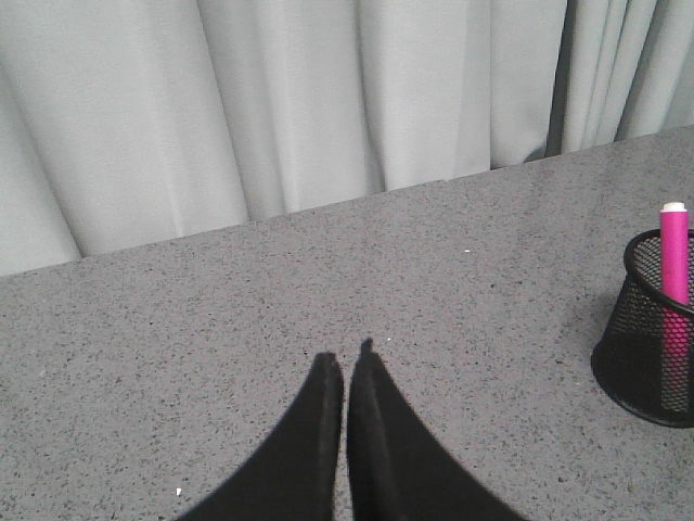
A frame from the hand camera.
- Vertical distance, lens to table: 30.3 centimeters
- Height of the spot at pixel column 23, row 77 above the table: 15.5 centimeters
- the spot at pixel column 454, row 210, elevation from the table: 0.0 centimeters
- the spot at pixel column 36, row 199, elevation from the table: 6.3 centimeters
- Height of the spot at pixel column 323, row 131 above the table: 8.0 centimeters
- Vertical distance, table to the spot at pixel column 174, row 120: 12.0 centimeters
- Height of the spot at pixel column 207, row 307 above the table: 0.0 centimeters
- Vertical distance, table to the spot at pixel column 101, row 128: 10.7 centimeters
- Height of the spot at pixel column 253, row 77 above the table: 13.4 centimeters
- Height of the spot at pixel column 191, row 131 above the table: 10.7 centimeters
